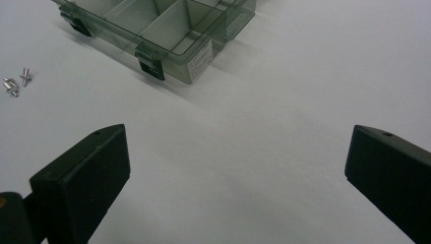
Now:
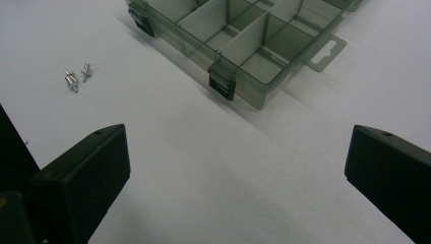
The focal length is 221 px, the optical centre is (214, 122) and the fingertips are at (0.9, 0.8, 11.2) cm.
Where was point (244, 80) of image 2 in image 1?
[170, 59]
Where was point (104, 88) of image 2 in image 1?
[45, 89]
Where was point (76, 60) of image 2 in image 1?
[16, 67]
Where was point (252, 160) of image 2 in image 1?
[185, 128]
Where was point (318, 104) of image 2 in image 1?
[243, 71]
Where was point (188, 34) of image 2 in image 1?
[114, 25]
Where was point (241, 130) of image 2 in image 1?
[174, 105]
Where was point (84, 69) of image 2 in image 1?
[24, 73]
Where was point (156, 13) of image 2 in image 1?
[84, 12]
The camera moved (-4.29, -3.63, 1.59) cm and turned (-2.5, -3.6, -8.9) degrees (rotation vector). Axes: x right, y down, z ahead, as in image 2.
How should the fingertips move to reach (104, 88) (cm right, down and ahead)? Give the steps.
In image 1: (45, 89)
Lens distortion: small
Corrected for the turn = (45, 89) rotated by (2.5, 3.6, 8.9) degrees = (72, 57)
Parallax in x = 72 − 104 = -32 px
Pixels from centre = 72 − 214 = -142 px
Depth = (focal length × move right − pixels from centre × move ahead) / parallax = (221 × (-4.29) − (-142) × 1.59) / (-32) = (-948.09 − (-225.78)) / (-32) = -722.31 / (-32) = 22.6 cm
Right of the camera ≈ -11.4 cm
Down from the camera ≈ -3.5 cm
Offset = (right, down, depth) − fingertips = (-11.4, -3.5, 22.6) − (0.9, 0.8, 11.2) = (-12.3, -4.3, 11.4) cm
Is that point where the fingertips would close? no
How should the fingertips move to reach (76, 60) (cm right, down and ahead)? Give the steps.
In image 1: (16, 67)
Lens distortion: small
Corrected for the turn = (16, 67) rotated by (2.5, 3.6, 8.9) degrees = (48, 32)
Parallax in x = 48 − 76 = -28 px
Pixels from centre = 48 − 214 = -166 px
Depth = (focal length × move right − pixels from centre × move ahead) / parallax = (221 × (-4.29) − (-166) × 1.59) / (-28) = (-948.09 − (-263.94)) / (-28) = -684.15 / (-28) = 24.4 cm
Right of the camera ≈ -15.4 cm
Down from the camera ≈ -6.9 cm
Offset = (right, down, depth) − fingertips = (-15.4, -6.9, 24.4) − (0.9, 0.8, 11.2) = (-16.3, -7.7, 13.2) cm
Is that point where the fingertips would close? no
